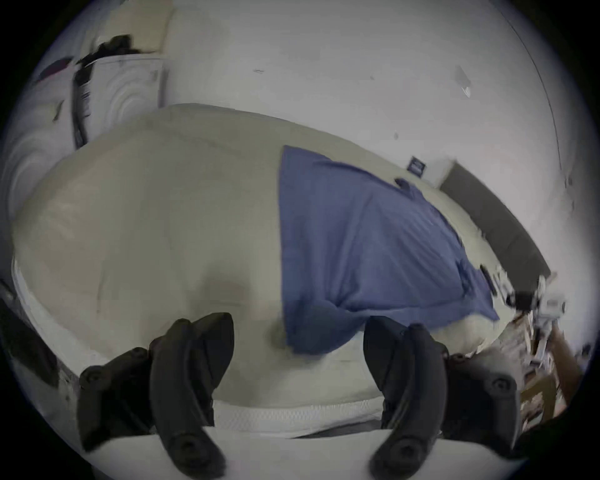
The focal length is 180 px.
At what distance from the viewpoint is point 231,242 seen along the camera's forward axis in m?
0.184

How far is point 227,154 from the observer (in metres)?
0.301

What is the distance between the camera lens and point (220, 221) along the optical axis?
19.6 centimetres

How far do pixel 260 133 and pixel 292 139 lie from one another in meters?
0.107

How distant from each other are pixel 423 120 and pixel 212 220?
147.1 centimetres

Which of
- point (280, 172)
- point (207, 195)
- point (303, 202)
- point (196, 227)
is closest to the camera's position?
point (196, 227)

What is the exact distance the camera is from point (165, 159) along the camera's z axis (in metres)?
0.231

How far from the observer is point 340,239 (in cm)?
24.9

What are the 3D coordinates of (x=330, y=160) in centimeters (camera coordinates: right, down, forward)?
(8.2, -22.1, 44.9)

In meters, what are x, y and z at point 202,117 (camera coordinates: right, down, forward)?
(-0.329, -0.415, 0.445)

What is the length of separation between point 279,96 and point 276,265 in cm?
109.5

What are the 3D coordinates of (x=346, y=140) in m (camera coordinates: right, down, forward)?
(0.276, -0.601, 0.933)

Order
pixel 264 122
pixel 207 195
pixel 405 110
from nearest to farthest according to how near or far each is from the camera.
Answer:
1. pixel 207 195
2. pixel 264 122
3. pixel 405 110

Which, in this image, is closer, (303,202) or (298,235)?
(298,235)

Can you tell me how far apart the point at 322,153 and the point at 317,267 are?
1.330ft

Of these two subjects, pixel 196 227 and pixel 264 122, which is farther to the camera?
pixel 264 122

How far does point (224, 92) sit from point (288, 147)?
0.847m

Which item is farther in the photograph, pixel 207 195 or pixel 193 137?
pixel 193 137

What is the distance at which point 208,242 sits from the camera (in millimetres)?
173

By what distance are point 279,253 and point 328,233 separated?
0.278ft

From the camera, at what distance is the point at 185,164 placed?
0.241 metres

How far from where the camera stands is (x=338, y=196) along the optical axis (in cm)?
33.0

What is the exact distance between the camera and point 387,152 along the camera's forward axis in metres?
1.090
